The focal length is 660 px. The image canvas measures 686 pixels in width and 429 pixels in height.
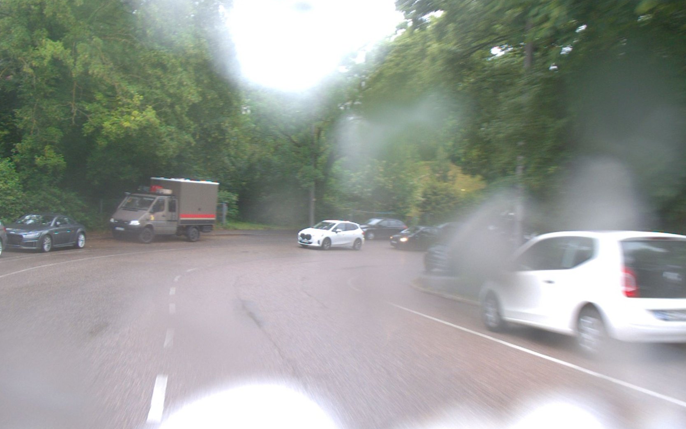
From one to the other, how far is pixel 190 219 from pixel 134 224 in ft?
12.8

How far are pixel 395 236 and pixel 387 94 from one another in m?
18.1

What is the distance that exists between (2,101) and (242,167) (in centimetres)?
2046

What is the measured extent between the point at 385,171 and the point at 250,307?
4345cm

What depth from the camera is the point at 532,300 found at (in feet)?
30.0

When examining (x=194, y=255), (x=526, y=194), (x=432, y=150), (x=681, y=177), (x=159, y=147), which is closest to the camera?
(x=681, y=177)

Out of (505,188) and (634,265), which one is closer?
(634,265)

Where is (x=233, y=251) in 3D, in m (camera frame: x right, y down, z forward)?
(-4.96, 1.58, 29.93)

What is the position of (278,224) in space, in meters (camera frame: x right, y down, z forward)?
(-4.70, 0.67, 48.51)

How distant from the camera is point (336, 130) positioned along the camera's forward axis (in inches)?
1705

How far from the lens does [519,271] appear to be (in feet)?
31.1

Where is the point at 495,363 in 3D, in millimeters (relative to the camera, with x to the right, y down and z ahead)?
(1660, 1550, 7248)

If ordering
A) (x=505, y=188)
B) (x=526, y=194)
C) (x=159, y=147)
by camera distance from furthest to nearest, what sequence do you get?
1. (x=159, y=147)
2. (x=505, y=188)
3. (x=526, y=194)

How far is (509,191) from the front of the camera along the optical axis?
19.2 m

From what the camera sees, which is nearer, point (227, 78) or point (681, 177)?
point (681, 177)

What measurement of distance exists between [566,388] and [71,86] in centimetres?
2904

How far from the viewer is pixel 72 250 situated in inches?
979

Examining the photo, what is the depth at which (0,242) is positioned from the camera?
2057 cm

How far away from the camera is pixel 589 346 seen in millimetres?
7942

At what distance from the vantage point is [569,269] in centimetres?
840

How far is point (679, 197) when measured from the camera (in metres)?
14.7

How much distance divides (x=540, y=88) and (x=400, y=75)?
31.8 ft

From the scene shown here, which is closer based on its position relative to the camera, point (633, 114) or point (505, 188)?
point (633, 114)
